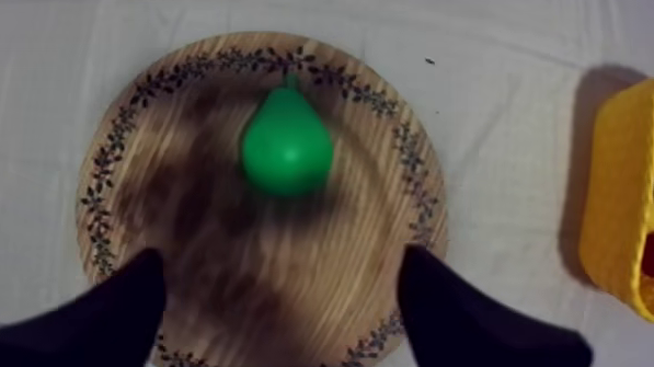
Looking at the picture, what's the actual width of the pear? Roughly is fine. 6cm or so.
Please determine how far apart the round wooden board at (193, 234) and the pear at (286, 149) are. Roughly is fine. Looks like 12cm.
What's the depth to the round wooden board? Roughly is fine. It's 33cm away.
